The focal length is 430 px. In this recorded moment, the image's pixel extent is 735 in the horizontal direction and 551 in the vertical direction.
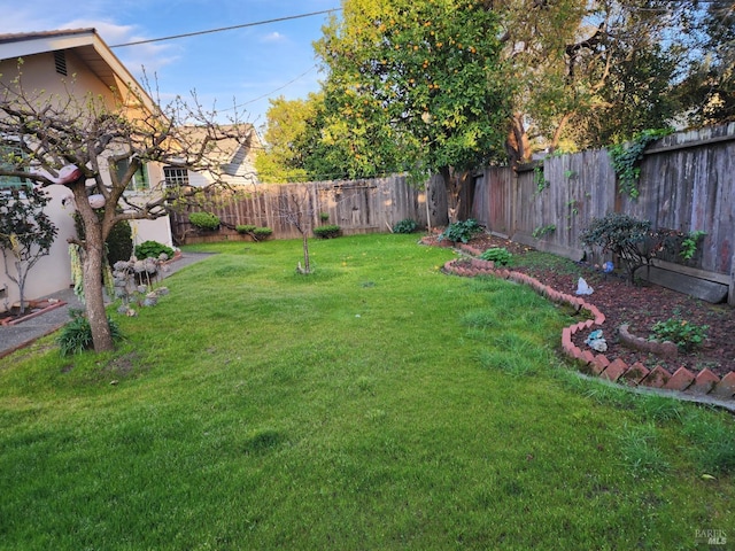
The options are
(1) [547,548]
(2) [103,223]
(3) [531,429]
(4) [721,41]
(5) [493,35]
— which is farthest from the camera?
(5) [493,35]

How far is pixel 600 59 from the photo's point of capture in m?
10.2

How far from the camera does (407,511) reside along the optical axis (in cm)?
215

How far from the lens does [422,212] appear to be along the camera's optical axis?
15.3 m

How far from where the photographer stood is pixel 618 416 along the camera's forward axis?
2879 mm

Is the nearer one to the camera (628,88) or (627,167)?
(627,167)

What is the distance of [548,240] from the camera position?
27.3 feet

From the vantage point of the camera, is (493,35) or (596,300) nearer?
(596,300)

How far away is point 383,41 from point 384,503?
35.6 feet

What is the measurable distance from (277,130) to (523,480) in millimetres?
23726

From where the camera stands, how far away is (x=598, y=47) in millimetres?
10266

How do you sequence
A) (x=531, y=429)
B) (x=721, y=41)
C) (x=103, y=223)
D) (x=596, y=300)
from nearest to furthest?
(x=531, y=429), (x=103, y=223), (x=596, y=300), (x=721, y=41)

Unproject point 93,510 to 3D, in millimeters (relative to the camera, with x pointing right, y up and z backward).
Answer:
(-1427, -1224, -2244)

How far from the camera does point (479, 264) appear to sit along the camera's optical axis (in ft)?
24.7

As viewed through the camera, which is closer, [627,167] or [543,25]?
[627,167]

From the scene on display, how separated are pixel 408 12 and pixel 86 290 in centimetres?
918

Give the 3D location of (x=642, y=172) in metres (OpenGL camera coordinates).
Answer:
(3.58, 1.34, -5.60)

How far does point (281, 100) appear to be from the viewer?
2331cm

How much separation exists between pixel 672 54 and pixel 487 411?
33.5 feet

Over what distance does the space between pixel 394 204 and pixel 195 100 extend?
36.1 ft

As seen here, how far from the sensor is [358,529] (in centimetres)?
206

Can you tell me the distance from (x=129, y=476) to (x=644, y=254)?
5.77 metres

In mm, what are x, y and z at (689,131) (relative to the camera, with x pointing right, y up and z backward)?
(3559, 1592, -4758)
